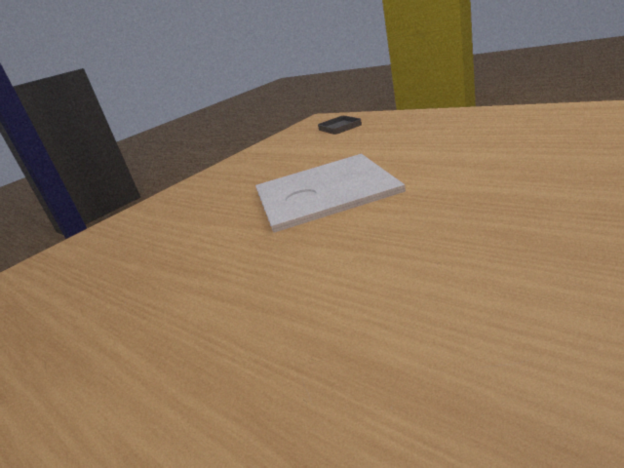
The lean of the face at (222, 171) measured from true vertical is 90°.
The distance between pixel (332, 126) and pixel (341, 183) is 12.2 inches.
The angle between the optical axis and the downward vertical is 63°.
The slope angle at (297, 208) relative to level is 3°.
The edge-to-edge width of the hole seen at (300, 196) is 1.5 inches.
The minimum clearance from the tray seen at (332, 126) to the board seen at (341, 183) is 6.3 inches.
